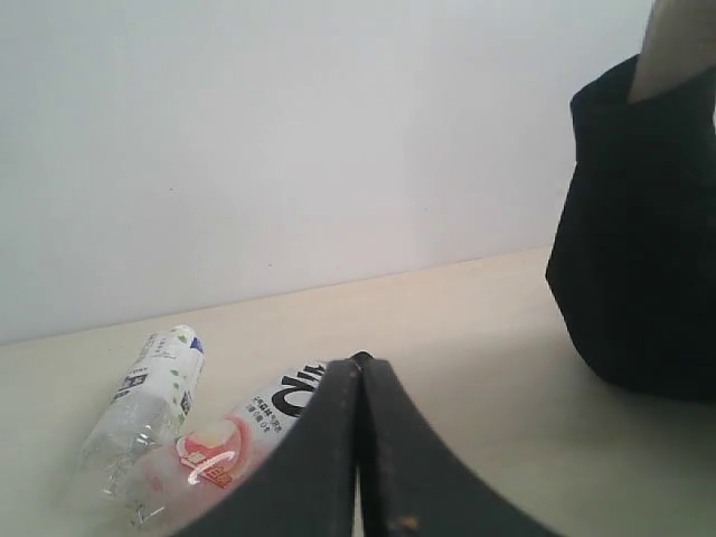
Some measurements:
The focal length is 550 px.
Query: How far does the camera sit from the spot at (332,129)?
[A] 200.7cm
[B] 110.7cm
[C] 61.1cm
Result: [C] 61.1cm
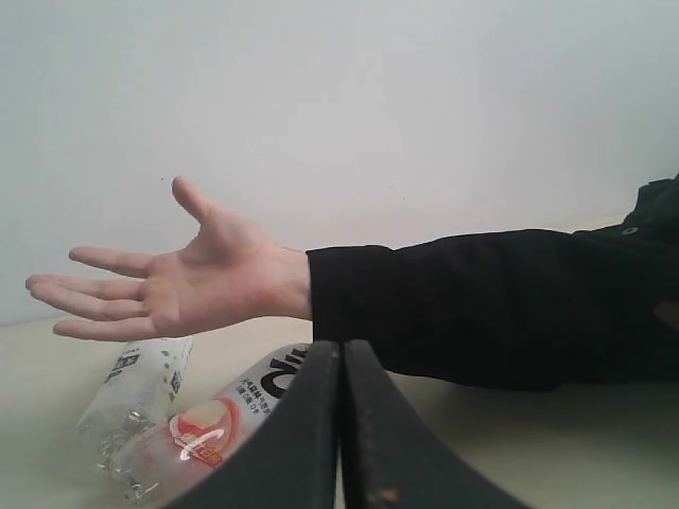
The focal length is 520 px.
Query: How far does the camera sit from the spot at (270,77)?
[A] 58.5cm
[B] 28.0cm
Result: [A] 58.5cm
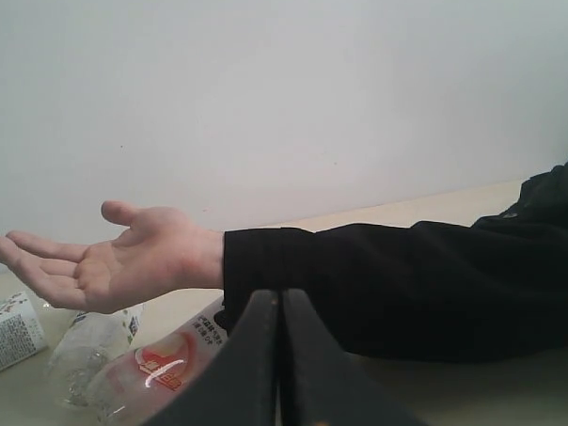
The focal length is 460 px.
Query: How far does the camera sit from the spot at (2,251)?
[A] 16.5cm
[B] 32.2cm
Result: [B] 32.2cm
